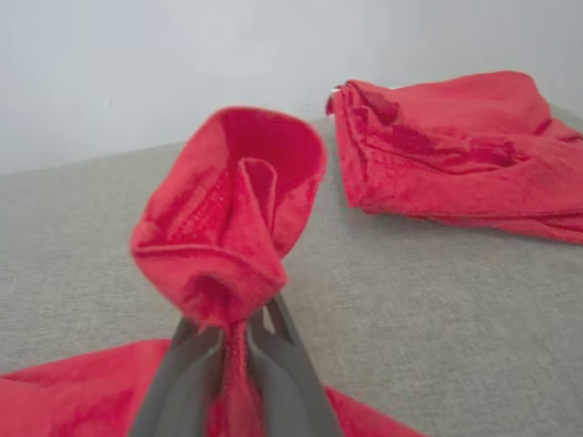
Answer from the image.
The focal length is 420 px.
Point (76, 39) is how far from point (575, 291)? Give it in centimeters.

They're about 52.4 cm apart.

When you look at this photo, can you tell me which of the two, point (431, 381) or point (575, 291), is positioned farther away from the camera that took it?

Point (575, 291), I'd say.

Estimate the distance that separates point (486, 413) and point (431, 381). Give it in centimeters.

Estimated: 2.4 cm.

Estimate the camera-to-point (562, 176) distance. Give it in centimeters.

Estimated at 24.4 cm.

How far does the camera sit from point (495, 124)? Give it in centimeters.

That's 28.5 cm.

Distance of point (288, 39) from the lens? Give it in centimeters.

Point (288, 39) sits about 51.2 cm away.

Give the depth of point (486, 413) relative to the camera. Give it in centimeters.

The depth is 16.6 cm.

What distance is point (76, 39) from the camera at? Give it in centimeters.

The camera is 47.0 cm from point (76, 39).

